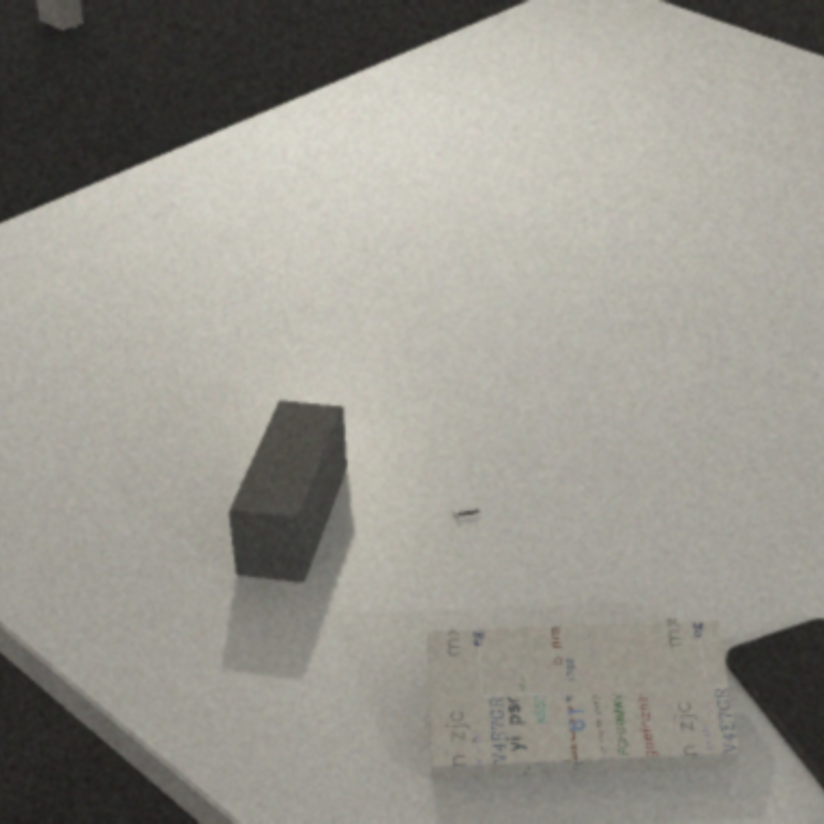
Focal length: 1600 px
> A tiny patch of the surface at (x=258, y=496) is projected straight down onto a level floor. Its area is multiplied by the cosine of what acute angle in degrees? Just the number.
0
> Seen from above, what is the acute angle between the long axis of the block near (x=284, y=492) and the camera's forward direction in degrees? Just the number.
12
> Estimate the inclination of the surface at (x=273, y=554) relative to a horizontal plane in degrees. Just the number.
90
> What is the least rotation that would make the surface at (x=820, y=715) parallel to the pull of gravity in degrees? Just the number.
90
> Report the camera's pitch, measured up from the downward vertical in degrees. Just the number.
53
